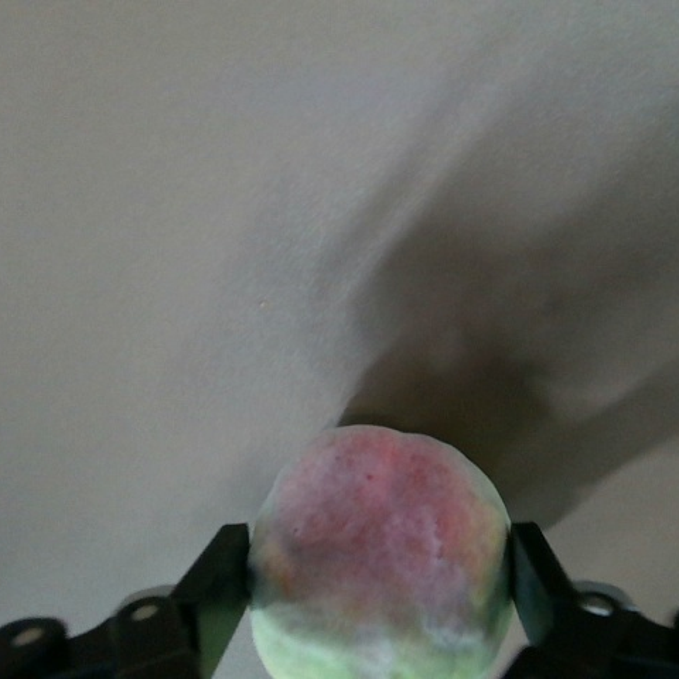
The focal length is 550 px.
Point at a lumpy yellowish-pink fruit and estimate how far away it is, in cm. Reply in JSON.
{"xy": [381, 566], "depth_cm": 12.7}
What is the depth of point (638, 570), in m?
0.178
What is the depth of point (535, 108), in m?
0.129
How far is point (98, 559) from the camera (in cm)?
23.3
